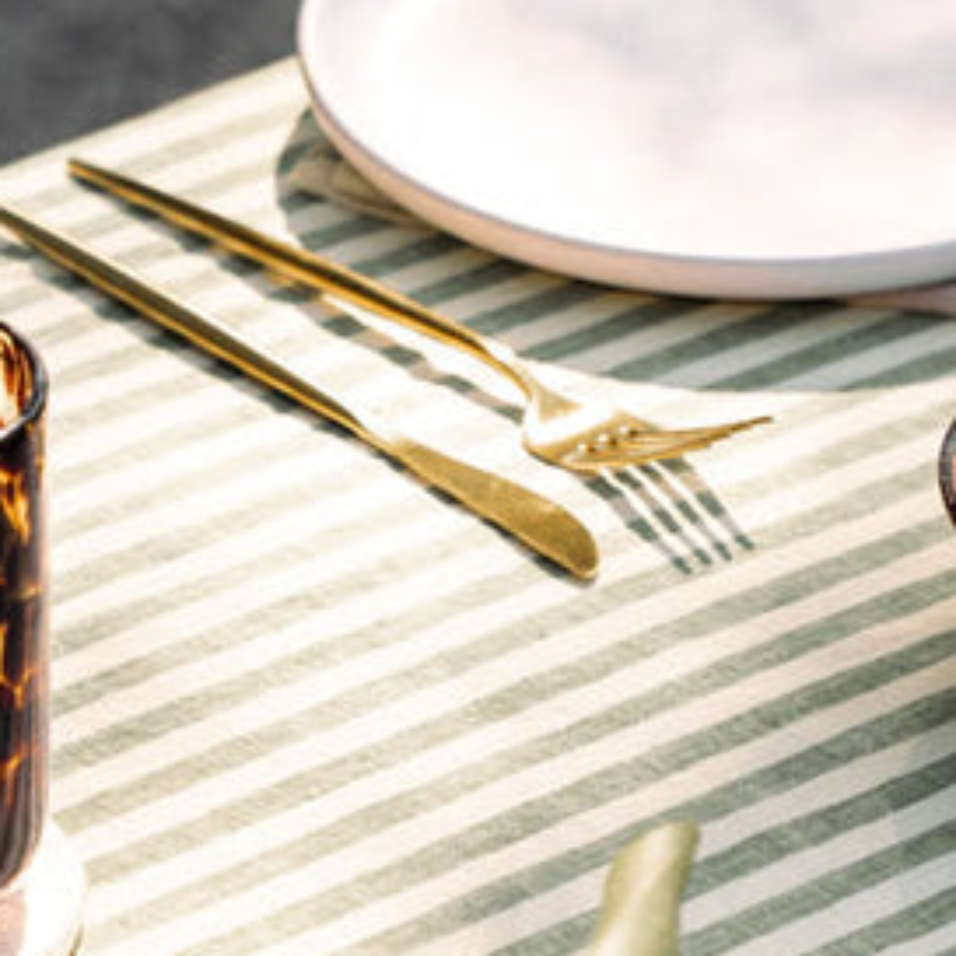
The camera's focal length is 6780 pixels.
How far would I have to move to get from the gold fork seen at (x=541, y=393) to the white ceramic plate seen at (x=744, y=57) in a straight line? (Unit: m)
0.15 m

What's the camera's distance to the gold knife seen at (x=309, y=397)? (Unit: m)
1.37 m

